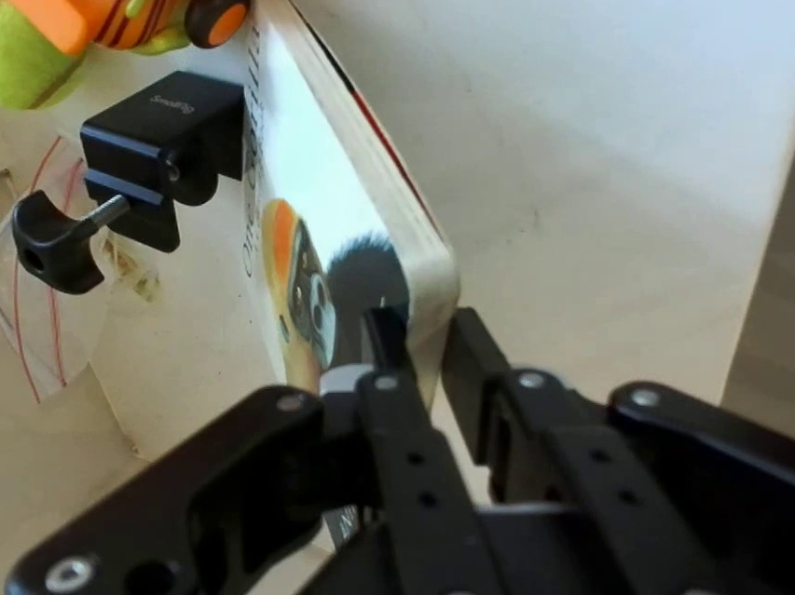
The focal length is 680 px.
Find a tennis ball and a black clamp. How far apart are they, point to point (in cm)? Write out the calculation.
Tennis ball: at (9, 54), depth ~ 33.3 cm
Black clamp: at (162, 142), depth ~ 28.4 cm
Gap across the image ~ 9.9 cm
Depth gap = 33.3 - 28.4 = 4.9 cm
Total distance = sqrt(gap across the image**2 + depth gap**2) = sqrt(9.9**2 + 4.9**2) = 11.0 cm
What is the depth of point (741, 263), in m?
0.242
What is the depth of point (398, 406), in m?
0.119
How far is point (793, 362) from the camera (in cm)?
67.2
